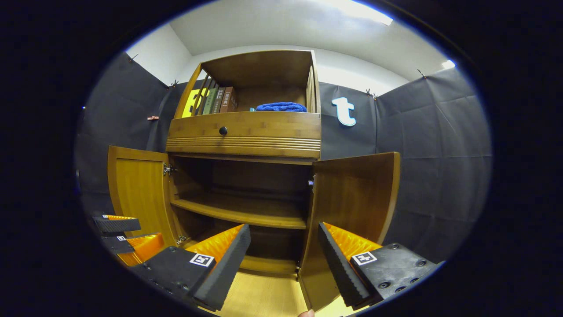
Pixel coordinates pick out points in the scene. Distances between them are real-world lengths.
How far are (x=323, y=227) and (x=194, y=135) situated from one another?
41.9 cm

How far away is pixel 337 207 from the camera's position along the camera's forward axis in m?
0.20

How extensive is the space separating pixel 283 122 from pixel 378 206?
322mm

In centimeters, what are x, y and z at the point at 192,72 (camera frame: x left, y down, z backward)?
(91.0, -102.5, -92.1)

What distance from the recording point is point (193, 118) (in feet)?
1.19

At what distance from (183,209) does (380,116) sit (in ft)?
4.87

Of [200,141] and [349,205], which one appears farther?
[200,141]

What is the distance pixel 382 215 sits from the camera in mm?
101

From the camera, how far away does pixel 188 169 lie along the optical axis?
1.721 feet

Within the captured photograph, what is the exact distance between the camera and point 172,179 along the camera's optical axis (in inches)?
16.38

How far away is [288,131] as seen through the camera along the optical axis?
36.4cm

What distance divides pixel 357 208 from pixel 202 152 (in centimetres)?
40.1

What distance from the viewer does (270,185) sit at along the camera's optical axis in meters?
0.74

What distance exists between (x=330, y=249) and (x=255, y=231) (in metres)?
0.77

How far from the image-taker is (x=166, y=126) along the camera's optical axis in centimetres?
81.5

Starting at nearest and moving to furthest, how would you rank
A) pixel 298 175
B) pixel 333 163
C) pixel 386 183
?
1. pixel 386 183
2. pixel 333 163
3. pixel 298 175

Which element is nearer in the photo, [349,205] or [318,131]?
[349,205]

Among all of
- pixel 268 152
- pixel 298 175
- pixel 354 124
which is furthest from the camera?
pixel 354 124

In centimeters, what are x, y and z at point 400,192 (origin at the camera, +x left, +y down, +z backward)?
(-76.4, 22.6, -65.5)

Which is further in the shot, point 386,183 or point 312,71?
point 312,71

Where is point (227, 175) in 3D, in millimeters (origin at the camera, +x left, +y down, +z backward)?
(304, 88, -737)

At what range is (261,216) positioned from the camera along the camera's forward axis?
0.43 m

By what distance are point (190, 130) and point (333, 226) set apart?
17.73 inches
